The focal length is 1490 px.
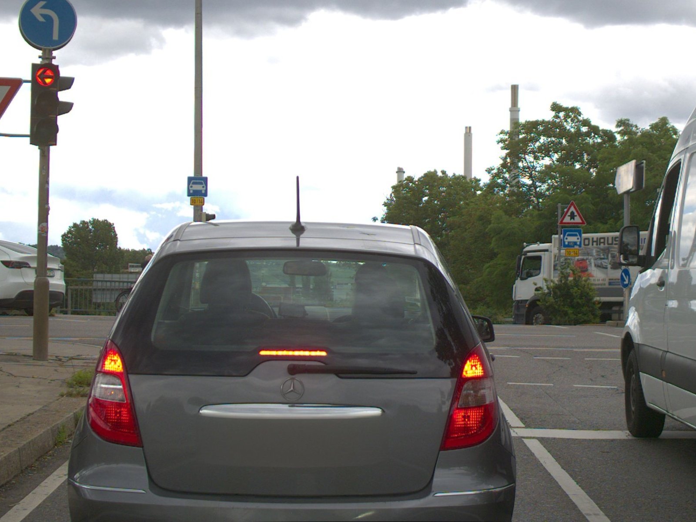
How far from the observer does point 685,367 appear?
9950 millimetres

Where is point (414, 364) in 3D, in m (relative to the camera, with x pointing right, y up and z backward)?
(0.25, -0.38, -5.54)

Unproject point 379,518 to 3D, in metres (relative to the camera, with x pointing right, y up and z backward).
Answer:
(0.11, -0.94, -5.48)

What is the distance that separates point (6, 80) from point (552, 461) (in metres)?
8.00

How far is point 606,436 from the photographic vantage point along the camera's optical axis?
11714mm

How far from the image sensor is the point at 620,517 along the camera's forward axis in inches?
320

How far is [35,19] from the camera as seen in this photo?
15.7 meters

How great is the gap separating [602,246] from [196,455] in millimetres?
43966

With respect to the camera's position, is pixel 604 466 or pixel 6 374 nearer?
pixel 604 466

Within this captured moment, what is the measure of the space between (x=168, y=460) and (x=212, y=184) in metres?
38.7

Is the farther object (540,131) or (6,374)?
(540,131)

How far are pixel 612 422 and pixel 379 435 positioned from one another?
7610mm

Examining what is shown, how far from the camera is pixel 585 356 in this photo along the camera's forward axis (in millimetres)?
20453

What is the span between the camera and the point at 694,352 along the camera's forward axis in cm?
958

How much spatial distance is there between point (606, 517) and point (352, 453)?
123 inches

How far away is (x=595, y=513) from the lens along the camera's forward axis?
8.32 m

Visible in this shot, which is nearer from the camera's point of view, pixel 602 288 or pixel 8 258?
pixel 8 258

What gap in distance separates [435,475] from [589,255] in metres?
40.2

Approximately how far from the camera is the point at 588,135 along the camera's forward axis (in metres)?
75.1

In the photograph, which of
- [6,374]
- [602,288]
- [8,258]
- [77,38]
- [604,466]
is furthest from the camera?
[602,288]

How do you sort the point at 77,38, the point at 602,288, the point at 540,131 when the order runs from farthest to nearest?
1. the point at 540,131
2. the point at 602,288
3. the point at 77,38

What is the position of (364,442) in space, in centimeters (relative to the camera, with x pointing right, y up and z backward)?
(6, -66, -549)

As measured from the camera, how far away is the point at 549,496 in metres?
8.78
